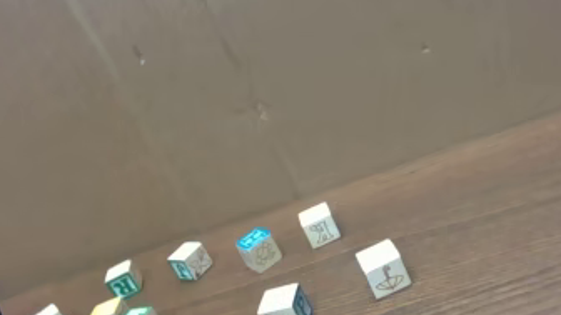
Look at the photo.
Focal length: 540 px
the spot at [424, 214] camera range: 492 mm
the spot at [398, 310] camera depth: 388 mm
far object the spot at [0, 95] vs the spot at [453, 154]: The spot at [0, 95]
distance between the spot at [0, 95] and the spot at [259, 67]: 325 mm
